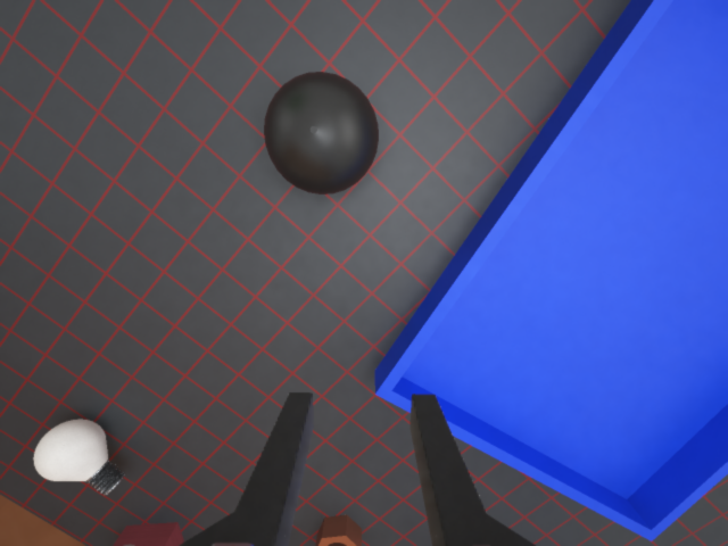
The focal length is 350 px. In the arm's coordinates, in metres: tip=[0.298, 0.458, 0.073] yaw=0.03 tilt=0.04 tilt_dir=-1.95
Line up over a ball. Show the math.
Ball: at (321, 132)
Spot straight below the gripper: (366, 275)
Gap right in the image ≈ -0.020 m
Gap up in the image ≈ 0.080 m
Image right, in the arm's axes = (cos(yaw), sin(yaw)) = (cos(0.03), sin(0.03)) = (1.000, 0.030)
Image up, in the arm's axes = (-sin(yaw), cos(yaw)) = (-0.030, 1.000)
Move = gap right × image right + gap up × image up = -0.020 × (1.000, 0.030) + 0.080 × (-0.030, 1.000) = (-0.022, 0.079) m
Target = tip + move = (0.298, 0.458) + (-0.022, 0.079) = (0.276, 0.537) m
Length of the move = √((-0.022)² + 0.079²) = 0.082 m
Lined up to begin with (within 0.02 m)? 0.082 ≥ 0.02, so no
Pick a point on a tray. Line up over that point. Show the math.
Tray: at (600, 284)
Spot straight below the gripper: (366, 275)
Gap right in the image ≈ 0.148 m
Gap up in the image ≈ -0.003 m
Image right, in the arm's axes = (cos(yaw), sin(yaw)) = (cos(0.03), sin(0.03)) = (1.000, 0.030)
Image up, in the arm's axes = (-sin(yaw), cos(yaw)) = (-0.030, 1.000)
Move = gap right × image right + gap up × image up = 0.148 × (1.000, 0.030) + (-0.003) × (-0.030, 1.000) = (0.148, 0.001) m
Target = tip + move = (0.298, 0.458) + (0.148, 0.001) = (0.446, 0.459) m
Length of the move = √(0.148² + 0.001²) = 0.148 m
Lined up to begin with (within 0.02 m)? 0.148 ≥ 0.02, so no
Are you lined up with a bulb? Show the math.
Bulb: at (77, 455)
Spot straight below the gripper: (366, 275)
Gap right in the image ≈ -0.189 m
Gap up in the image ≈ -0.118 m
Image right, in the arm's axes = (cos(yaw), sin(yaw)) = (cos(0.03), sin(0.03)) = (1.000, 0.030)
Image up, in the arm's axes = (-sin(yaw), cos(yaw)) = (-0.030, 1.000)
Move = gap right × image right + gap up × image up = -0.189 × (1.000, 0.030) + (-0.118) × (-0.030, 1.000) = (-0.185, -0.124) m
Target = tip + move = (0.298, 0.458) + (-0.185, -0.124) = (0.113, 0.334) m
Length of the move = √((-0.185)² + (-0.124)²) = 0.223 m
Lined up (within 0.02 m)? 0.223 ≥ 0.02, so no
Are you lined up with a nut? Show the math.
Nut: at (339, 532)
Spot straight below the gripper: (366, 275)
Gap right in the image ≈ -0.018 m
Gap up in the image ≈ -0.202 m
Image right, in the arm's axes = (cos(yaw), sin(yaw)) = (cos(0.03), sin(0.03)) = (1.000, 0.030)
Image up, in the arm's axes = (-sin(yaw), cos(yaw)) = (-0.030, 1.000)
Move = gap right × image right + gap up × image up = -0.018 × (1.000, 0.030) + (-0.202) × (-0.030, 1.000) = (-0.012, -0.203) m
Target = tip + move = (0.298, 0.458) + (-0.012, -0.203) = (0.286, 0.255) m
Length of the move = √((-0.012)² + (-0.203)²) = 0.203 m
Lined up (within 0.02 m)? 0.203 ≥ 0.02, so no
